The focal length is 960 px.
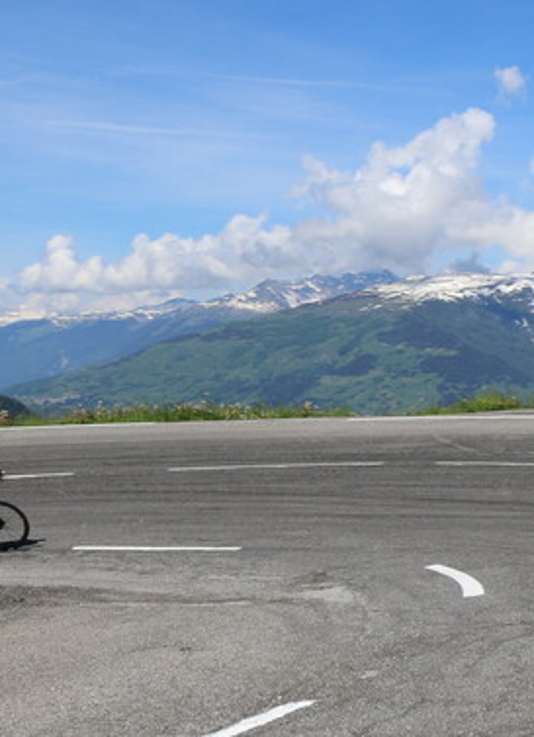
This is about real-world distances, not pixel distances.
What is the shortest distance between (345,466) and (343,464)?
252 millimetres

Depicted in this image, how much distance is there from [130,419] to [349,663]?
22.2 metres

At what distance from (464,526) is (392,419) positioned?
42.3 feet

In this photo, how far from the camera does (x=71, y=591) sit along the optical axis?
10523 mm

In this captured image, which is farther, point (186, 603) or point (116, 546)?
point (116, 546)

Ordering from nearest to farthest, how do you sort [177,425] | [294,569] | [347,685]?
[347,685] → [294,569] → [177,425]

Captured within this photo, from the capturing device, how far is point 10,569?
484 inches

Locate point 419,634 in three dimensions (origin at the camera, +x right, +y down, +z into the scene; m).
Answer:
(1.23, 2.13, 7.91)

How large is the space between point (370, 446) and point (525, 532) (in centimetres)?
894

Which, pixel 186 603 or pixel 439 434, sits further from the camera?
pixel 439 434

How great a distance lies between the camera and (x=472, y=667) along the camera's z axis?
687 centimetres

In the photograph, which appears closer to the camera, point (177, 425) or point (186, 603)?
point (186, 603)

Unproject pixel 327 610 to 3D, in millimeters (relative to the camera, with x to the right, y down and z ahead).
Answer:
(553, 2188, 8931)

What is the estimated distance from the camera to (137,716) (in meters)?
6.05

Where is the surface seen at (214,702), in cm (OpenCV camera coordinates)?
(-33, 209, 626)

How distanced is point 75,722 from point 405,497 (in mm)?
10343

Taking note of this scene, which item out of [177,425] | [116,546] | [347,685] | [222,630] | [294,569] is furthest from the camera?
[177,425]

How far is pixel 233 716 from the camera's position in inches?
235

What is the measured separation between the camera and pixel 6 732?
585cm

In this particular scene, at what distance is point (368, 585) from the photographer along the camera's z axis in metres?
10.0

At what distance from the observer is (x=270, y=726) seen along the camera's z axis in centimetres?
576

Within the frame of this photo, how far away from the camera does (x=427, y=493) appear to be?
16.0m

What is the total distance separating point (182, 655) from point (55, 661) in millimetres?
935
